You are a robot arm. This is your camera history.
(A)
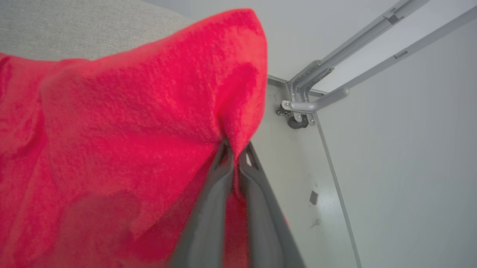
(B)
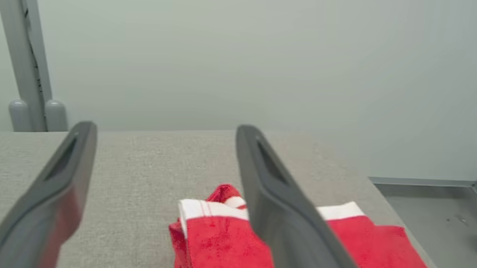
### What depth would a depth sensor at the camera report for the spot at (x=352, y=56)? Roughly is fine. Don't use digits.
seven hundred thirty millimetres

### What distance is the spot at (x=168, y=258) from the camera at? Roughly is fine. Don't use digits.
two hundred seventy-seven millimetres

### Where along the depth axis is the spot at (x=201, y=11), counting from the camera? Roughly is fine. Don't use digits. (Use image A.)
five hundred twenty-eight millimetres

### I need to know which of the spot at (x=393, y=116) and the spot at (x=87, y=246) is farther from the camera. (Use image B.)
the spot at (x=393, y=116)

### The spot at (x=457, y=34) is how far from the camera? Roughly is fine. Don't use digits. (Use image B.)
seven hundred fifty-two millimetres

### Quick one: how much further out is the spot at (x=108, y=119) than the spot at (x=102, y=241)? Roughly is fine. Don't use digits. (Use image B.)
four hundred seventeen millimetres

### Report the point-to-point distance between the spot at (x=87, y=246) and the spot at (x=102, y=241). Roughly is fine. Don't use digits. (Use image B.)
twelve millimetres

